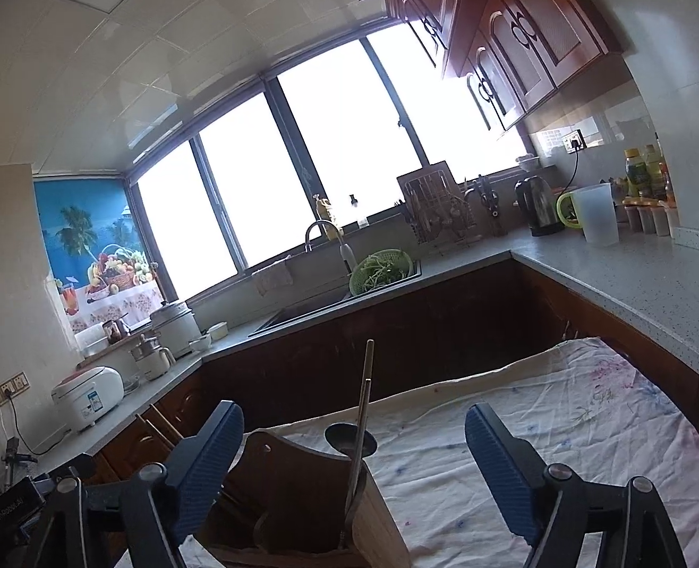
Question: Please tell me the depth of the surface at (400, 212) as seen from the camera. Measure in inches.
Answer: About 68.1 inches

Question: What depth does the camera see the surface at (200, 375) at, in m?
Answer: About 1.401 metres

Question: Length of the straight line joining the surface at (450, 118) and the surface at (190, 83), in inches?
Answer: About 62.7 inches

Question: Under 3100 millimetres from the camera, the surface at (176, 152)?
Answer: Yes

